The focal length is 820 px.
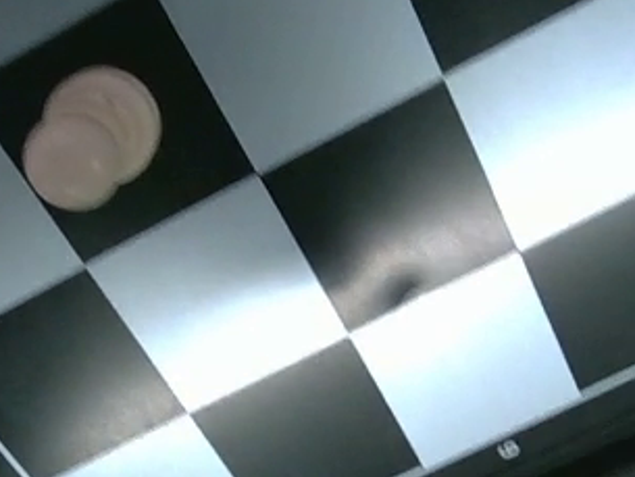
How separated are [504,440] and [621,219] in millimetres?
45

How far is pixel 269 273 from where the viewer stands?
13.4 centimetres

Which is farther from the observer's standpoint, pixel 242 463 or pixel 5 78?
pixel 242 463

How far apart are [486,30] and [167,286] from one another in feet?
0.207

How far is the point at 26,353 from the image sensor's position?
0.445 ft

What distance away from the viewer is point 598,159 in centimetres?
13.1

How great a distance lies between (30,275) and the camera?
13.1 centimetres

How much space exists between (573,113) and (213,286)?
0.207 feet

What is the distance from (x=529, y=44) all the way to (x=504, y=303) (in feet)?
0.138

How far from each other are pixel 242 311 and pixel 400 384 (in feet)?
0.102

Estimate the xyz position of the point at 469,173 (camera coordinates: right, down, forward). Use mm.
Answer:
(24, -10, 130)

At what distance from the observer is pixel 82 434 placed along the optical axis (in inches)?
5.57

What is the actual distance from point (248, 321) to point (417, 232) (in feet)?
0.104

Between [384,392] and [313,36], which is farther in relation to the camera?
[384,392]

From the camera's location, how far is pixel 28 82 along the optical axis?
0.397 feet

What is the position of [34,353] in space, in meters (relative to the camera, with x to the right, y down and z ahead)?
(-0.047, 0.019, 0.136)

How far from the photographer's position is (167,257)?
0.132 metres

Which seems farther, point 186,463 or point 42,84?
point 186,463

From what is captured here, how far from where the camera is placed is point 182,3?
0.391 ft

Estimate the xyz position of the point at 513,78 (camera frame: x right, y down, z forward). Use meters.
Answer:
(0.030, -0.024, 0.126)

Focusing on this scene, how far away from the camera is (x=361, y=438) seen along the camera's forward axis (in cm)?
14.5
